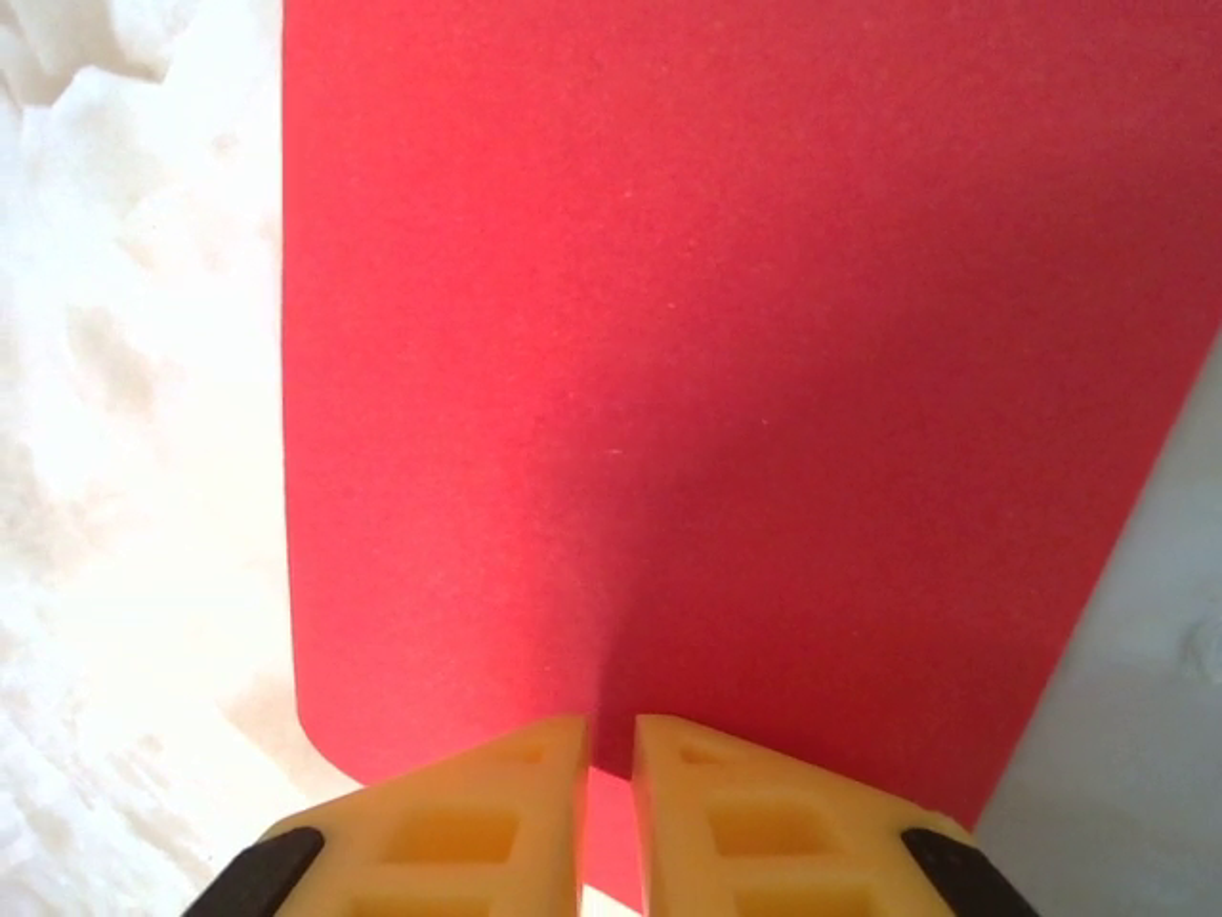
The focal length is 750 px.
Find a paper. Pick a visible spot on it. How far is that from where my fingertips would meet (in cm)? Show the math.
Where the fingertips would meet: at (616, 750), depth ≈ 9.3 cm
Paper: at (688, 383), depth ≈ 7.5 cm
Ahead = object depth - fingertip depth = 7.5 - 9.3 = -1.8 cm
Right of the fingertips ≈ 0.7 cm
Down from the fingertips ≈ -4.4 cm
Distance = sqrt(ahead^2 + right^2 + down^2) = sqrt((-1.8)^2 + 0.7^2 + (-4.4)^2) = 4.8 cm
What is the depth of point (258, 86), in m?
0.091
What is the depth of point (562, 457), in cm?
8.5
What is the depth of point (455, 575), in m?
0.097
